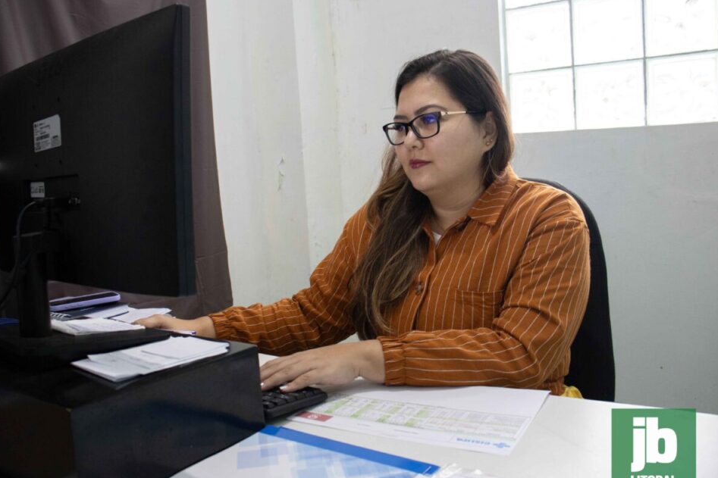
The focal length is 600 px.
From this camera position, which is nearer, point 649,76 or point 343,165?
point 649,76

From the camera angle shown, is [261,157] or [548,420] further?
[261,157]

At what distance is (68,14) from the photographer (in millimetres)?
1846

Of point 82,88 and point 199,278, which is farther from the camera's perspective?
point 199,278

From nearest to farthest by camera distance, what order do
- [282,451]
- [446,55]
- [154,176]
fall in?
1. [154,176]
2. [282,451]
3. [446,55]

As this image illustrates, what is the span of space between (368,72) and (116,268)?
6.93 feet

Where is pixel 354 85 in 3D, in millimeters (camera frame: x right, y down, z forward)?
(-21, -699, 2730)

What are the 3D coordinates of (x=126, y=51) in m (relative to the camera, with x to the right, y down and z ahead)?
(-0.28, -0.22, 0.71)

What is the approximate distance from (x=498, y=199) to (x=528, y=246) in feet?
0.54

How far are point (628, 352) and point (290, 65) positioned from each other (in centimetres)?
179

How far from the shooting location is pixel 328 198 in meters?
2.79

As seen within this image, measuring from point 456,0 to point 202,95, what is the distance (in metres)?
1.08

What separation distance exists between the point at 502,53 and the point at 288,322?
5.09ft

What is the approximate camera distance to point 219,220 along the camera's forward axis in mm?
2360

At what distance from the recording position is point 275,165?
106 inches

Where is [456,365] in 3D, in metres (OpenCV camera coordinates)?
(0.17, 0.22, 1.03)

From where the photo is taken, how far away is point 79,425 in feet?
2.12

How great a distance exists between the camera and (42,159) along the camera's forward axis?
0.87 m

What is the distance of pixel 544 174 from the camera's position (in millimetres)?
2330

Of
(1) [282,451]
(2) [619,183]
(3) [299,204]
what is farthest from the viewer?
(3) [299,204]

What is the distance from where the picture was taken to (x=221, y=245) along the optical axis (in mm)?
2363

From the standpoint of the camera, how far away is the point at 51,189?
0.86m

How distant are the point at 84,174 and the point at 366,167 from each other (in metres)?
2.01
